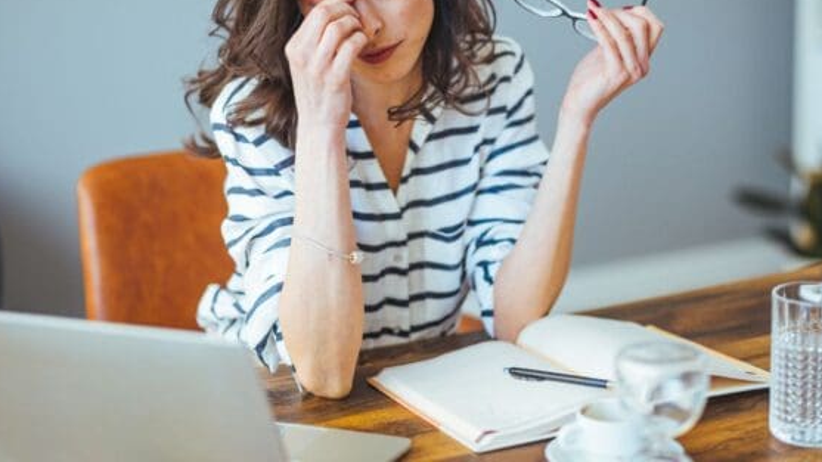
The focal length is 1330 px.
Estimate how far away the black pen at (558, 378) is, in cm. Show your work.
Edges: (505, 371), (610, 384)
Real size across the line of sight ≈ 11.1 cm
Size in pixels = √((610 − 505)² + (384 − 371)²) = 106 px
Depth = focal length × real size ÷ size in pixels = 1330 × 11.1 ÷ 106 = 139.3 cm
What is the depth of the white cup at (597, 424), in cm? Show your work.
Edges: (559, 435), (643, 434)
Real size across the line of sight ≈ 7.5 cm
Size in pixels = √((643 − 559)² + (435 − 434)²) = 84 px
Depth = focal length × real size ÷ size in pixels = 1330 × 7.5 ÷ 84 = 118.8 cm
